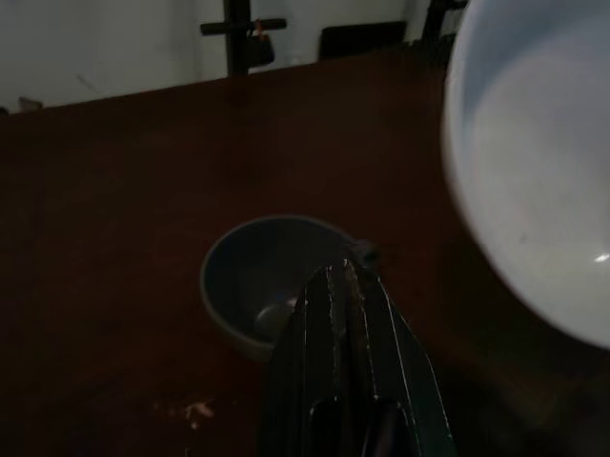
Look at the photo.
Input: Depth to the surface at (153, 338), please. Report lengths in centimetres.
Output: 24.2 centimetres
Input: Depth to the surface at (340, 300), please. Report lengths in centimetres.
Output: 9.1 centimetres
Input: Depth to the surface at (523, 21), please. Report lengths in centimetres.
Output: 13.5 centimetres
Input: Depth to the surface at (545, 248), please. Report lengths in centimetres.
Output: 14.5 centimetres
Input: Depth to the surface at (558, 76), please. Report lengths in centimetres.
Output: 14.6 centimetres
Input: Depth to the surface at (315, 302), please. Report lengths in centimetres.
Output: 8.4 centimetres
